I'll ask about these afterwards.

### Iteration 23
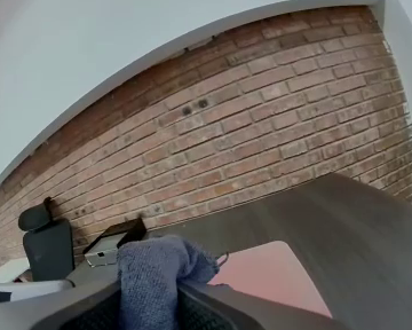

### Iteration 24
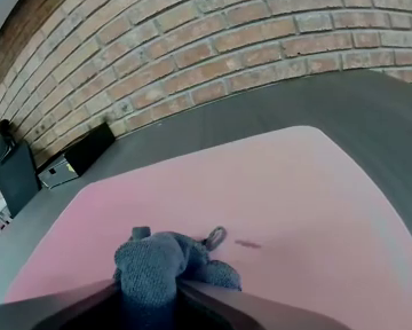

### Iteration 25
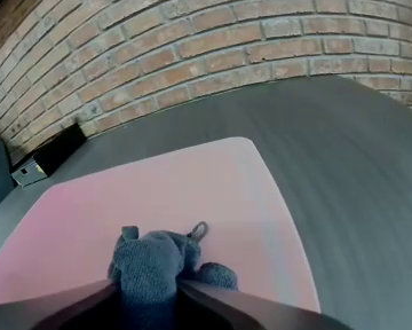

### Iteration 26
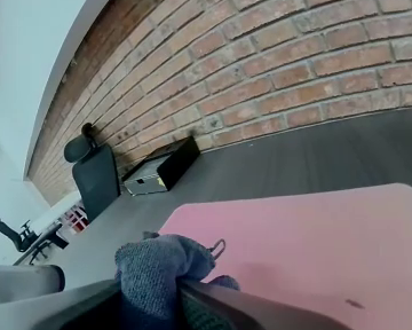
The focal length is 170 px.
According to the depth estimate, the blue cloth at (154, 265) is eight centimetres from the camera.
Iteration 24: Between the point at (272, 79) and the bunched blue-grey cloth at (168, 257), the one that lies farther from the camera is the point at (272, 79).
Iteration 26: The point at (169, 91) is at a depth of sixty-two centimetres.
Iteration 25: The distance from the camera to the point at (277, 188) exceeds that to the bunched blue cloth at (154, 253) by eight centimetres.
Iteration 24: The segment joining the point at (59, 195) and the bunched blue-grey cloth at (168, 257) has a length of forty-four centimetres.
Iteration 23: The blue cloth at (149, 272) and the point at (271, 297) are thirty-one centimetres apart.
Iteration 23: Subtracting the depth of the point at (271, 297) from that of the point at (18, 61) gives twenty-five centimetres.
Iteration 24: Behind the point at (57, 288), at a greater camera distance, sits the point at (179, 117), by forty-one centimetres.
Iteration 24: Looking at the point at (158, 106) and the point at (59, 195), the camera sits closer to the point at (59, 195).
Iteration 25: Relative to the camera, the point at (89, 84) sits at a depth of forty-eight centimetres.
